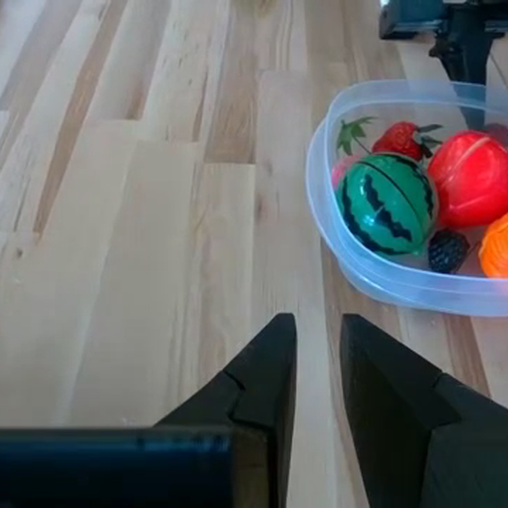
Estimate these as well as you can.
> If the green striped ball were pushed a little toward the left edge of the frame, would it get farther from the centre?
No.
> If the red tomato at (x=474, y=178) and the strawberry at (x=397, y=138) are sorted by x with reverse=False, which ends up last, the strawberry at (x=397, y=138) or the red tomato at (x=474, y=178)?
The red tomato.
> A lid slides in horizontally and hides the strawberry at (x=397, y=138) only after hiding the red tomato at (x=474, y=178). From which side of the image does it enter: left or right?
Right.
